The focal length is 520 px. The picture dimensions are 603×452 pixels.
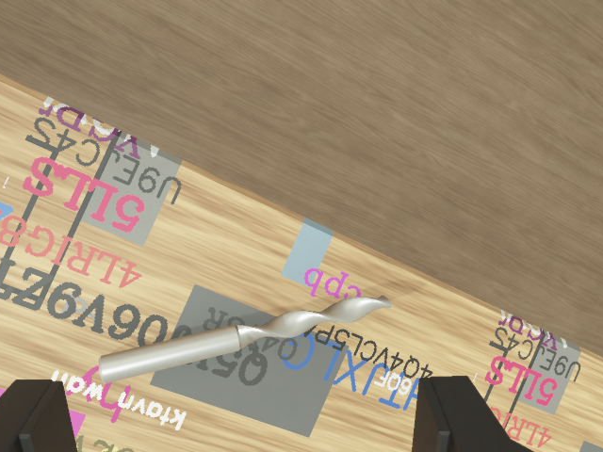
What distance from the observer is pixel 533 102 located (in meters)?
0.997

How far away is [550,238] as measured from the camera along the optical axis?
1037mm

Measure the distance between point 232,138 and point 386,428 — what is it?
27.30 inches

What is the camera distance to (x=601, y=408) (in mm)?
216

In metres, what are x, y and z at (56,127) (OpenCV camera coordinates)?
(-0.069, -0.028, 0.146)

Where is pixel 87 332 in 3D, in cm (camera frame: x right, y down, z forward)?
(-6.4, 3.2, 15.3)

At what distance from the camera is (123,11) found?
76.7cm

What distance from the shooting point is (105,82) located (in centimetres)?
76.8

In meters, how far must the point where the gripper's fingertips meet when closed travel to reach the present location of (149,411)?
0.066

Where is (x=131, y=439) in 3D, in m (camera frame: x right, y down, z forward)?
(-0.053, 0.066, 0.160)

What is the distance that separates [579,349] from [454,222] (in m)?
0.779

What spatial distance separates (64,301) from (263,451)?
0.081m

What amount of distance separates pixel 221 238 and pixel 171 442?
6.6 centimetres

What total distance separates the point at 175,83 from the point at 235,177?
170 millimetres

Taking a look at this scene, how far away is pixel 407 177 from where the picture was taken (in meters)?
0.932

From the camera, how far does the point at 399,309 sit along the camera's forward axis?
184mm

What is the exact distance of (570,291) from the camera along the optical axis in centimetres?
106.3

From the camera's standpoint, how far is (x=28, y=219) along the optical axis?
0.146 metres

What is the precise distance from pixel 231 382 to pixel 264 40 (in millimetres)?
752
